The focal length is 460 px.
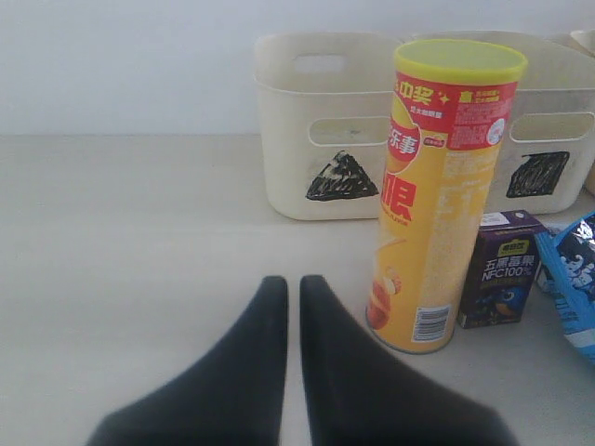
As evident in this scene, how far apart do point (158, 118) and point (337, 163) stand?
0.344m

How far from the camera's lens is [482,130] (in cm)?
23.7

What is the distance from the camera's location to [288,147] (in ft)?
1.420

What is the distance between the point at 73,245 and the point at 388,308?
1.016 ft

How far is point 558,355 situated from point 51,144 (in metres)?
0.655

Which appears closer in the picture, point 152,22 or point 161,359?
point 161,359

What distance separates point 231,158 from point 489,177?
0.411 metres

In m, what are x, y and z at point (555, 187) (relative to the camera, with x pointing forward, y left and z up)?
(0.466, -0.262, 0.015)

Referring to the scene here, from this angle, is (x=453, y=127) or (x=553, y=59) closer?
(x=453, y=127)

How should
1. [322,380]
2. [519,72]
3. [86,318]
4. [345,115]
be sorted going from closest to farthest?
[322,380] → [519,72] → [86,318] → [345,115]

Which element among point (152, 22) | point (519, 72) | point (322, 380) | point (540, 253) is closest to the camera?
point (322, 380)

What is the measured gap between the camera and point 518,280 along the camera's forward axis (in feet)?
1.095

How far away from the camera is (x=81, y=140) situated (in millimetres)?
670

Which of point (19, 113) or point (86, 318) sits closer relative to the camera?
point (86, 318)

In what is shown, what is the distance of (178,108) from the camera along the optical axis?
2.175 ft

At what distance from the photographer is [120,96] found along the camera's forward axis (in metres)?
0.651

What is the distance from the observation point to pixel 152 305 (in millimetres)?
380

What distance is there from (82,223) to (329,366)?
18.52 inches

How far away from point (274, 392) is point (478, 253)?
0.934 feet

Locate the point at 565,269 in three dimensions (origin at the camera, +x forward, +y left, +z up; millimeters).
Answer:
(303, -177, -44)

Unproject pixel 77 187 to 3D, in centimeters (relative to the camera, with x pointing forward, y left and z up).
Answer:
(55.0, 26.0, 1.8)

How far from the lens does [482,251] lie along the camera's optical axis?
313 millimetres

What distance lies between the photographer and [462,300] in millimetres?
349
